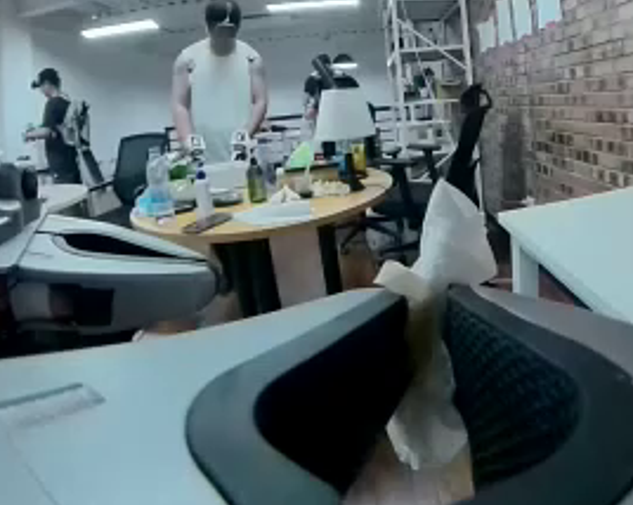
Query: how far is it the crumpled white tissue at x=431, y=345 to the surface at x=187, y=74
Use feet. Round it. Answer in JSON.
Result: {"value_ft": 7}
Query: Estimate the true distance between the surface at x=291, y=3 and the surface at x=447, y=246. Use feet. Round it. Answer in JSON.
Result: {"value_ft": 16}
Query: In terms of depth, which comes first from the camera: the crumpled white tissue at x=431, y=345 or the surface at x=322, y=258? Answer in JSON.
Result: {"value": "crumpled white tissue at x=431, y=345"}
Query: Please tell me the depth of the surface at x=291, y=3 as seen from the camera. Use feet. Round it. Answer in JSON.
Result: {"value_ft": 12}
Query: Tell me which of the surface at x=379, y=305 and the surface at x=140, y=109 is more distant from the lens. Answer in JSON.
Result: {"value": "surface at x=140, y=109"}
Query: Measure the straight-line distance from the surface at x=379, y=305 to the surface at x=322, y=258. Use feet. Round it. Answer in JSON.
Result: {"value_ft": 5}
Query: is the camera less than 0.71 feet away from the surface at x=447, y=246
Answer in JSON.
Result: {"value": true}
